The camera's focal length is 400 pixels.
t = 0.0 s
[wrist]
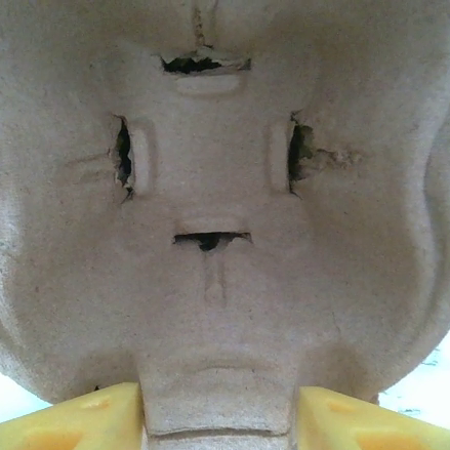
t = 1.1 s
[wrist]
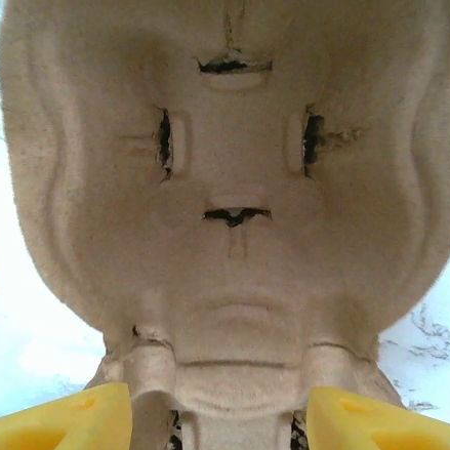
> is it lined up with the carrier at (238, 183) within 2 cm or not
No
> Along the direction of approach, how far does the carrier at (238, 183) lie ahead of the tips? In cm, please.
6.0 cm.
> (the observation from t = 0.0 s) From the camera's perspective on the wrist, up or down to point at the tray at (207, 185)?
I'd say up.
